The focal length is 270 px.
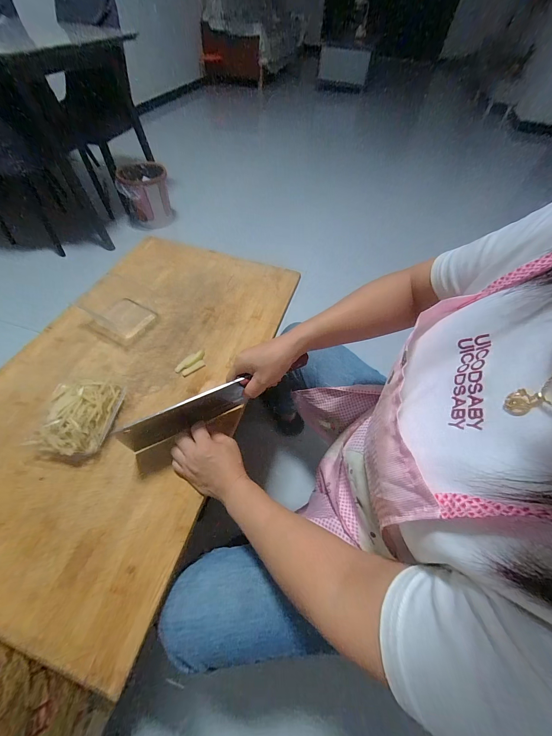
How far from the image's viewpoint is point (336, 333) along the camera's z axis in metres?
0.382

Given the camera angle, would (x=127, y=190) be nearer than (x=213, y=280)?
No

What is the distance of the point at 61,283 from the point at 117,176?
2.167ft

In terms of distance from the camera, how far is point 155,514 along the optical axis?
0.396 meters

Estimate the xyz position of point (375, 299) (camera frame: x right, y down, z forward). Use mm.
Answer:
(138, -96, 373)

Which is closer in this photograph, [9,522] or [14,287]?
[9,522]

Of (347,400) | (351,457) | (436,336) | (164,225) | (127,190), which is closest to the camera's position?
(436,336)

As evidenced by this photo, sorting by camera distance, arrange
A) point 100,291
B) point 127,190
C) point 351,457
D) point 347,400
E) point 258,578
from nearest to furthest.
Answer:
point 258,578
point 351,457
point 347,400
point 100,291
point 127,190

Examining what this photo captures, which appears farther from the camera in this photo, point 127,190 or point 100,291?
point 127,190

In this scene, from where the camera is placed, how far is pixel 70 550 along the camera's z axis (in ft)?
1.211

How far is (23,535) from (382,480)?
0.470 meters

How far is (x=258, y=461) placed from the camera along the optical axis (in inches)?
35.03

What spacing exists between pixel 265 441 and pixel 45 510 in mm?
600

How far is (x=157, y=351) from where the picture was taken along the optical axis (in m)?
0.542

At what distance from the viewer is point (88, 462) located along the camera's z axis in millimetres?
423

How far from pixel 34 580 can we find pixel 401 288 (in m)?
0.604

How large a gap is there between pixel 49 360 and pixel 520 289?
68.4cm

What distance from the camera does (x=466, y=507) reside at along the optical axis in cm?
16.7

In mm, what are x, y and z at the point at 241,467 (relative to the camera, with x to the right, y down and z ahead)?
(-49, 143, 405)

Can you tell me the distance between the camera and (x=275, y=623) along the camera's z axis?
34.6cm

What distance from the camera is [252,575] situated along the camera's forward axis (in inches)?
14.67

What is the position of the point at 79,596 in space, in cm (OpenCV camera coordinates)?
(-24.0, 27.7, 34.4)

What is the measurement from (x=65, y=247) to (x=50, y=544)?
1624mm
